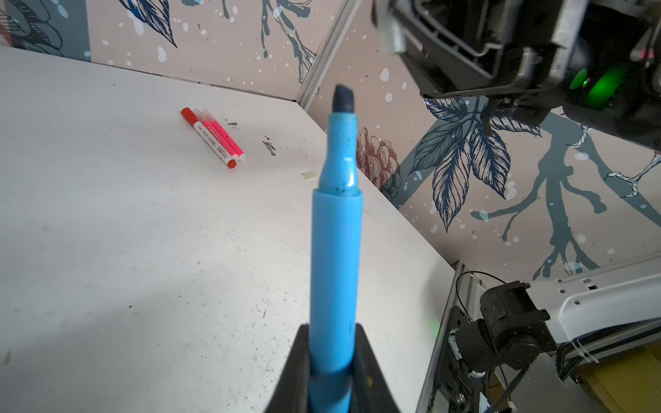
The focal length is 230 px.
In this image, the point at (367, 161) is behind the point at (104, 170) by roughly 49.4cm.
The point at (420, 292) lies at roughly 47.3cm from the camera.
Of the point at (380, 202) and the point at (200, 212), the one nearer the lens is the point at (200, 212).
The real-world distance between the point at (380, 202) and the point at (104, 170) is approximately 55.9cm.
distance from the point at (183, 285) to the point at (200, 212) is roughly 10.3cm
